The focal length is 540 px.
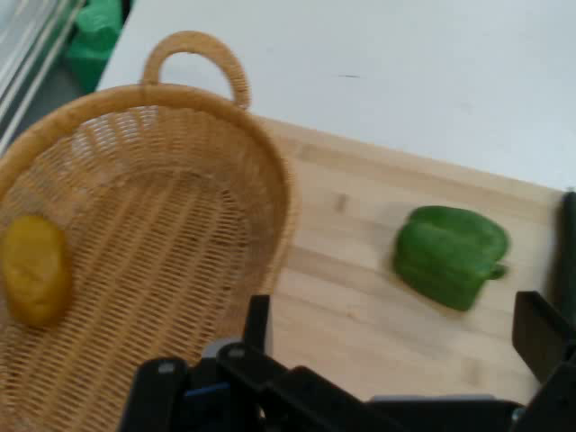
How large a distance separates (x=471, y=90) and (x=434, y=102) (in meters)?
0.04

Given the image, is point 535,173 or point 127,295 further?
point 535,173

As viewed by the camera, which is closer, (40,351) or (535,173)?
(40,351)

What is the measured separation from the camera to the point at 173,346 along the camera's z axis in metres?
0.44

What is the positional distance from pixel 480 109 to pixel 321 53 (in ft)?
0.62

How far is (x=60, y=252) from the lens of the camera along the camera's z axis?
44.1 cm

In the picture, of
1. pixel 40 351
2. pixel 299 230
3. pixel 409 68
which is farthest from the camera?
pixel 409 68

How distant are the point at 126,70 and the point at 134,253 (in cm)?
25.5

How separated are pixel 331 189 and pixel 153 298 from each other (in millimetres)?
196

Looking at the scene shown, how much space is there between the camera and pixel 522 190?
1.709ft

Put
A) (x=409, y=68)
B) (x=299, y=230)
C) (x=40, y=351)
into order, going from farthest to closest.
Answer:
(x=409, y=68) → (x=299, y=230) → (x=40, y=351)

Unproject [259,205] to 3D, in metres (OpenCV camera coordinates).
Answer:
(-0.026, -0.009, 0.493)

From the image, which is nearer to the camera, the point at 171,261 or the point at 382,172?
the point at 171,261

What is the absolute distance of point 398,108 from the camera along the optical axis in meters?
0.58

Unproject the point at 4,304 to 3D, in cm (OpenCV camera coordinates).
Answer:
(-23.9, 7.5, 46.4)

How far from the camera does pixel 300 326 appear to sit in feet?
1.50

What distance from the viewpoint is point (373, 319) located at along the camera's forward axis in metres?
0.46

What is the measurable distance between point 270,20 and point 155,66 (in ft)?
0.77

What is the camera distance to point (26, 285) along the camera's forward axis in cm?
42.1

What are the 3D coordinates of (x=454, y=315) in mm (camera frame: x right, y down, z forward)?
(137, 83, 455)

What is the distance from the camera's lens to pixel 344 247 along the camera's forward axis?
495 millimetres

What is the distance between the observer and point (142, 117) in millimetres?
517

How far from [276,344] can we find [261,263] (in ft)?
0.23
